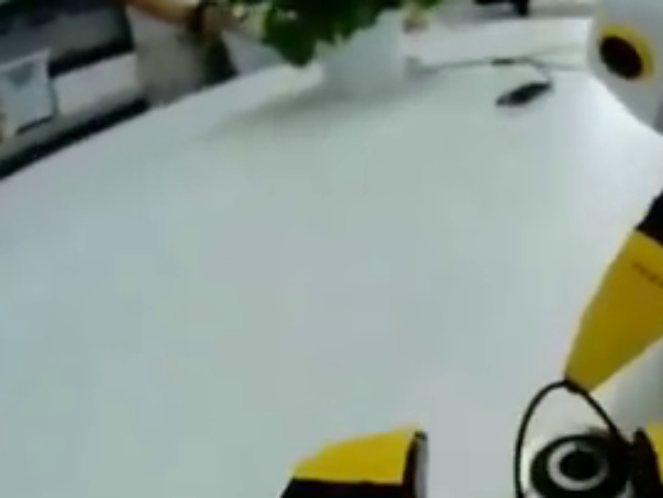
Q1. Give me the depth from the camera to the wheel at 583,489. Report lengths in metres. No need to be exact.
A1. I'd estimate 0.13 m.

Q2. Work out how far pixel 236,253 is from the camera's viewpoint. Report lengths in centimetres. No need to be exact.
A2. The depth is 38 cm.

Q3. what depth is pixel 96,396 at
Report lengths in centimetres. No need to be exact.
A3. It's 26 cm away.

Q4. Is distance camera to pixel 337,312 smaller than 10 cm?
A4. no

